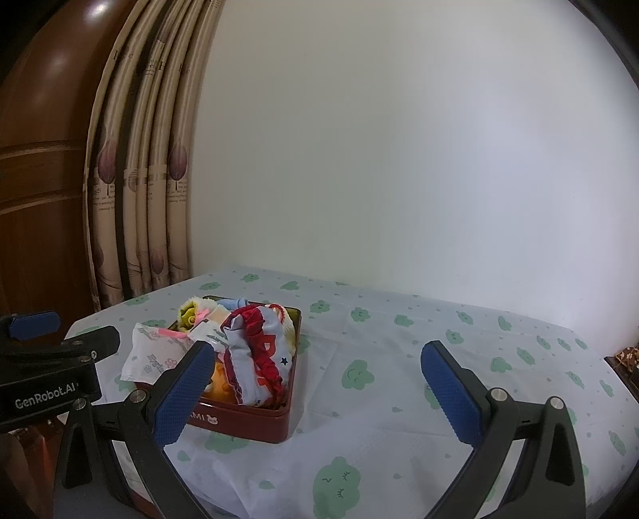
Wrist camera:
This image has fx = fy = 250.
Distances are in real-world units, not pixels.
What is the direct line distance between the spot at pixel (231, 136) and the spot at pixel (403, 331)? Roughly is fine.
about 0.78 meters
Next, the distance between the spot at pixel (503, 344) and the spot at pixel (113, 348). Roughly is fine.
about 0.65 meters
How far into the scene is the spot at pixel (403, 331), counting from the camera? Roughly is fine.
about 0.48 meters
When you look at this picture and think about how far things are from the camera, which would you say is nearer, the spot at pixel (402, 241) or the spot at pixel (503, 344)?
the spot at pixel (503, 344)
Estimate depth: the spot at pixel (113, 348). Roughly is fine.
about 0.12 meters
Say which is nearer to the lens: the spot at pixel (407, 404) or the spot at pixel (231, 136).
the spot at pixel (407, 404)
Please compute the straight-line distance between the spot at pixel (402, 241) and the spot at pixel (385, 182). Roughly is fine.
about 0.16 meters
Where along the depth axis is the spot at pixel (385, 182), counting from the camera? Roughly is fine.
about 0.60 meters
